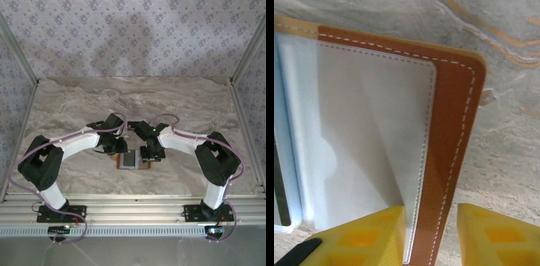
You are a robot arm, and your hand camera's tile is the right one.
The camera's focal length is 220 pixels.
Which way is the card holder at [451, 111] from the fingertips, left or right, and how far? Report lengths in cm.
right: 0.6 centimetres
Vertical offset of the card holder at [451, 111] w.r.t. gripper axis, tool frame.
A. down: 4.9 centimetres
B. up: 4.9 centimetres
B. up: 4.9 centimetres
